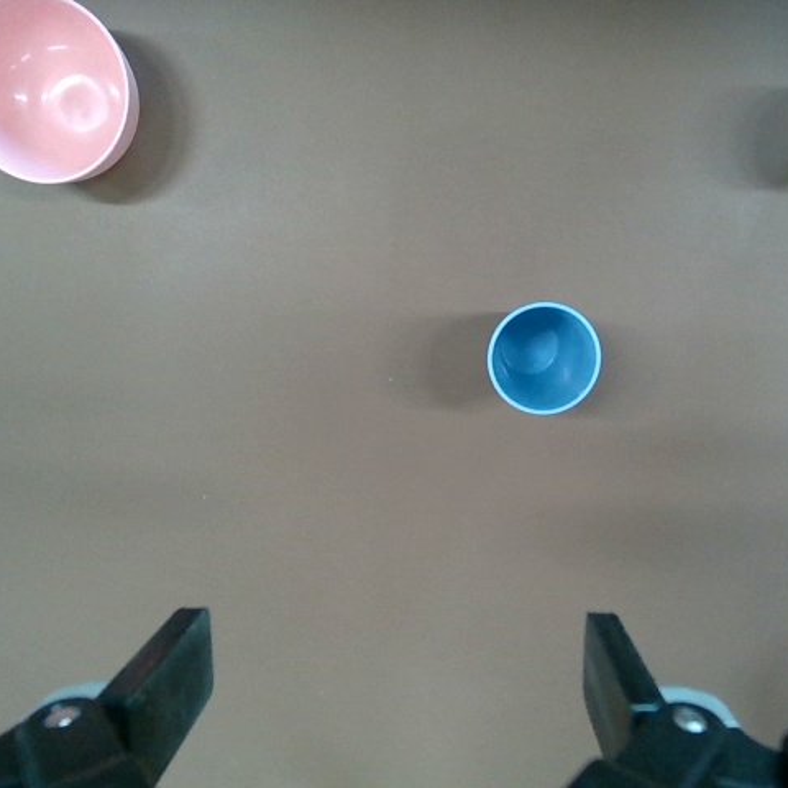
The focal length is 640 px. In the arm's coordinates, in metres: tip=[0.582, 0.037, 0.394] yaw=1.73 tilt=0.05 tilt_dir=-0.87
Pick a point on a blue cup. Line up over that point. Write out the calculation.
Blue cup: at (545, 352)
Where the gripper would land: (447, 401)
Offset right in the image ≈ 0.084 m
Offset up in the image ≈ 0.043 m
Image right, in the arm's axes = (cos(yaw), sin(yaw)) = (cos(1.73), sin(1.73)) = (-0.159, 0.987)
Image up, in the arm's axes = (-sin(yaw), cos(yaw)) = (-0.987, -0.159)
Move = offset right * image right + offset up * image up = 0.084 * (-0.159, 0.987) + 0.043 * (-0.987, -0.159) = (-0.056, 0.076) m
New position = tip + move = (0.582, 0.037) + (-0.056, 0.076) = (0.526, 0.113) m
Distance to move = sqrt((-0.056)^2 + 0.076^2) = 0.094 m
Lined up before the move (within 0.02 m)? 0.094 >= 0.02, so no
